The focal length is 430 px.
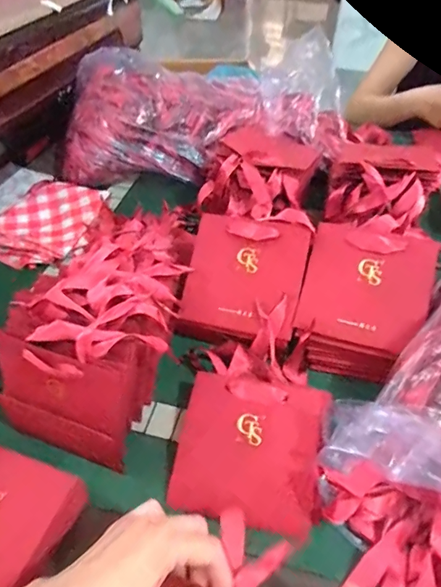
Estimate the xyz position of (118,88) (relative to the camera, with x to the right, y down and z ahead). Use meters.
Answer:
(-0.172, -0.347, 0.725)

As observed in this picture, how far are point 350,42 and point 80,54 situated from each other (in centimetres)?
155.0

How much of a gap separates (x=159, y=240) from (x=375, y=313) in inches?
11.12

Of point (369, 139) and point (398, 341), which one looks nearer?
point (398, 341)

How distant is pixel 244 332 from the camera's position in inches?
20.07

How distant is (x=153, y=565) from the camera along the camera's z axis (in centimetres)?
28.4

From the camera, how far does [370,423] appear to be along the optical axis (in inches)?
14.92

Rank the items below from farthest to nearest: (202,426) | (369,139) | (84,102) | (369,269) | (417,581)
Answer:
(369,139) → (84,102) → (369,269) → (202,426) → (417,581)

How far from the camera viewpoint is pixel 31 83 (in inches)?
26.95

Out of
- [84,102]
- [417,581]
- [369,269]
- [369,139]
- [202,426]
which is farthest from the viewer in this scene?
[369,139]

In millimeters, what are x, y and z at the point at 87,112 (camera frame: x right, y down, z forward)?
(-224, -305, 723)

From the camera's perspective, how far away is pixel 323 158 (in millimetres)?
753

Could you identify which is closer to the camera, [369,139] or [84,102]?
[84,102]

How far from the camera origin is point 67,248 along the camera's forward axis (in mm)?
636

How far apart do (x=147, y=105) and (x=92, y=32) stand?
0.568 ft

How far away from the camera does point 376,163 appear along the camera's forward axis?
24.59 inches

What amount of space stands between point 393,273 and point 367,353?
0.323ft

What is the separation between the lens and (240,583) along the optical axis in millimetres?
330

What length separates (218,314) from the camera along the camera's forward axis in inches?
20.36

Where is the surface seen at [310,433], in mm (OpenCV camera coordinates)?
(93, 144, 440)

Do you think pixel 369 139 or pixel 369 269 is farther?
pixel 369 139

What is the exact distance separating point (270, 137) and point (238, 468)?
1.740ft

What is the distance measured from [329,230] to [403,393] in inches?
8.20
